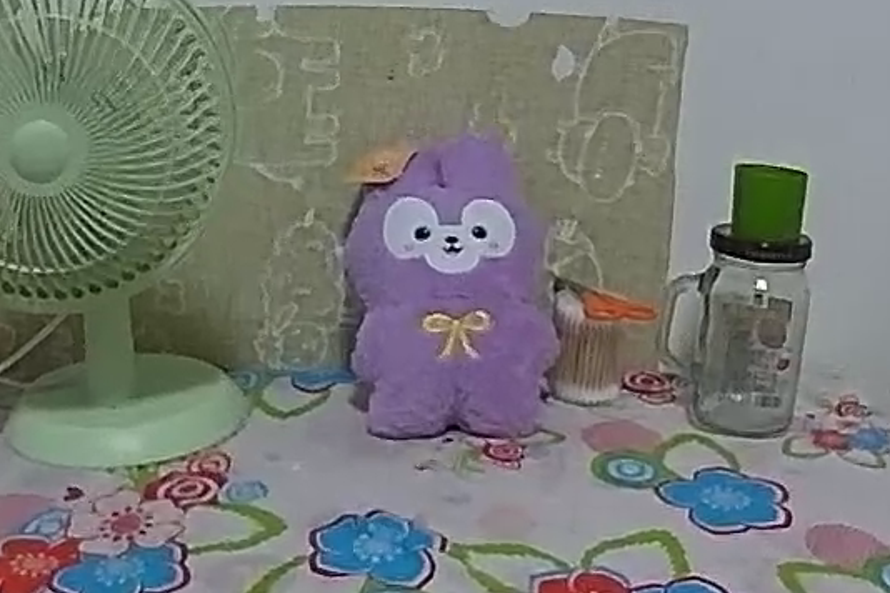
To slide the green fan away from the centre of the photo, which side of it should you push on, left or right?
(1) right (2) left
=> 1
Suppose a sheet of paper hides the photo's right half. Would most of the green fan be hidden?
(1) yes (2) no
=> 2
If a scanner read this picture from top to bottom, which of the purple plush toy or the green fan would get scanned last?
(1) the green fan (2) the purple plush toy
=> 2
